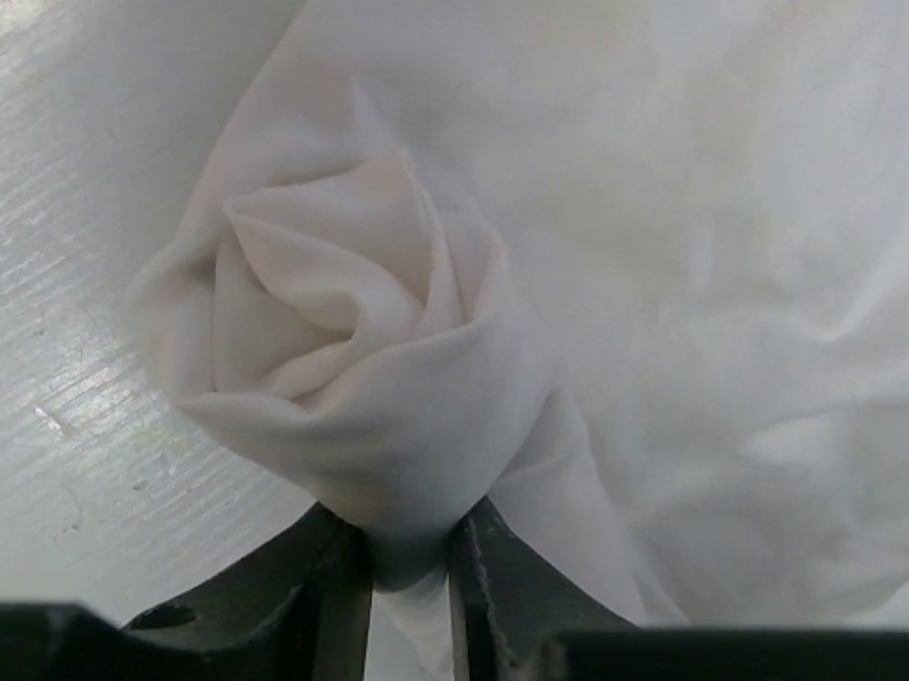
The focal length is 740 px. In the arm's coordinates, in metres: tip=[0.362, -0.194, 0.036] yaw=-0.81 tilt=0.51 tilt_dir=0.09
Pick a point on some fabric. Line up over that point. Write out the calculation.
Fabric: pixel (643, 242)
Going straight down, the gripper lands at: (413, 484)
Error right in the picture ≈ 0.061 m
Error up in the picture ≈ 0.039 m
Picture right, in the arm's axes = (cos(yaw), sin(yaw)) = (cos(-0.81), sin(-0.81)) = (0.689, -0.724)
Picture up, in the arm's axes = (-sin(yaw), cos(yaw)) = (0.724, 0.689)
Move = error right × picture right + error up × picture up = 0.061 × (0.689, -0.724) + 0.039 × (0.724, 0.689) = (0.070, -0.017) m
Target = tip + move = (0.362, -0.194) + (0.070, -0.017) = (0.432, -0.211) m
Length of the move = √(0.070² + (-0.017)²) = 0.072 m
Already lined up (within 0.02 m)? 0.072 ≥ 0.02, so no
